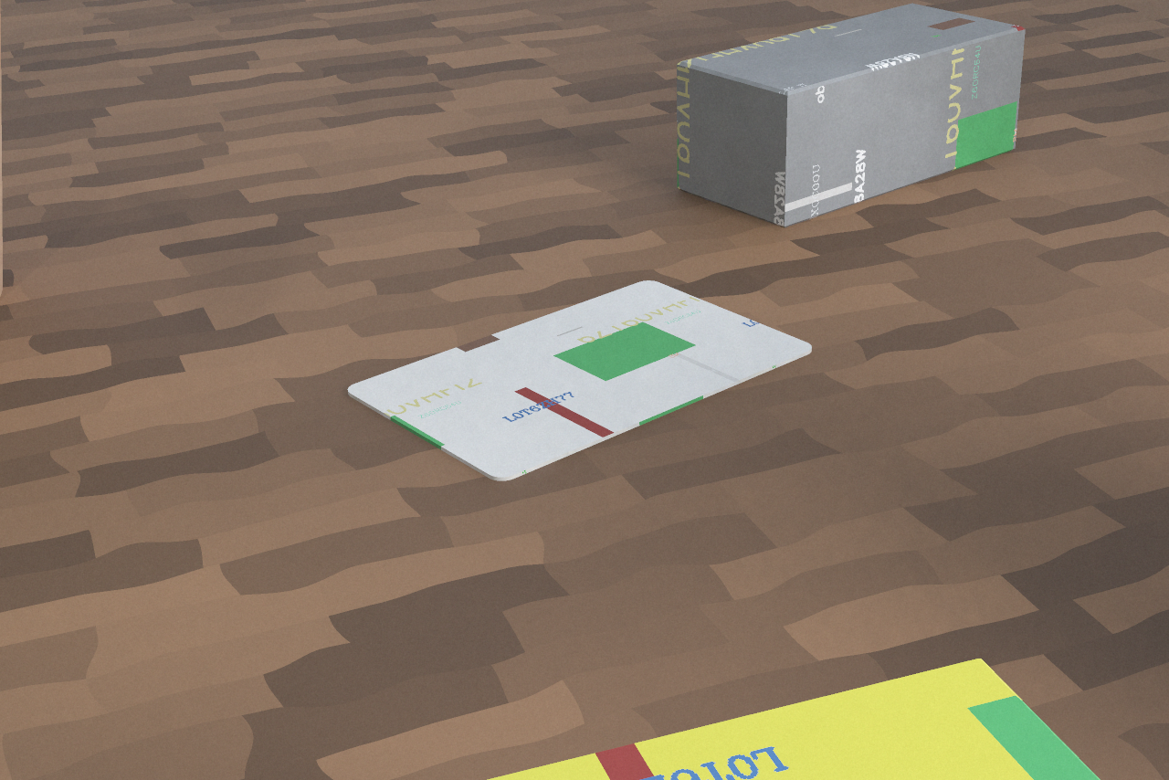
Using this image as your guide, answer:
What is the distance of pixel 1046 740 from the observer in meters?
0.15

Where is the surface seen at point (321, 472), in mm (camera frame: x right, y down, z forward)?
(-50, 16, 319)

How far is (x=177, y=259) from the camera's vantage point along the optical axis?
1.381ft

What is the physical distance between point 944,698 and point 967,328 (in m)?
0.23

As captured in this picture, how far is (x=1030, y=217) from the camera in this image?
43.0 centimetres

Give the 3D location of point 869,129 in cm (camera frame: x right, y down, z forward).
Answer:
(7.4, -6.7, 43.5)

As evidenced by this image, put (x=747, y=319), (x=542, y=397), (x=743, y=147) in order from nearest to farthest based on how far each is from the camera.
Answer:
(x=542, y=397) → (x=747, y=319) → (x=743, y=147)

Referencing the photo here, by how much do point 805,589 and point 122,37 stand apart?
1.444 feet

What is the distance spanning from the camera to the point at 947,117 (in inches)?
17.87

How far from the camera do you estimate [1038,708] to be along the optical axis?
247mm

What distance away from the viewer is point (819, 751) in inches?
5.74

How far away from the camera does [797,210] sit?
428 mm

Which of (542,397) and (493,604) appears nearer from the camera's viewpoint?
(493,604)

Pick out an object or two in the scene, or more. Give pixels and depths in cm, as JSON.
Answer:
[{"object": "card", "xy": [574, 377], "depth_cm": 35.1}]

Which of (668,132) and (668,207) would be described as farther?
(668,132)

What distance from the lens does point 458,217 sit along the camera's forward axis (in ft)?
1.45

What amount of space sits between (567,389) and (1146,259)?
0.15 m

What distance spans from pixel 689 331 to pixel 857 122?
95 millimetres
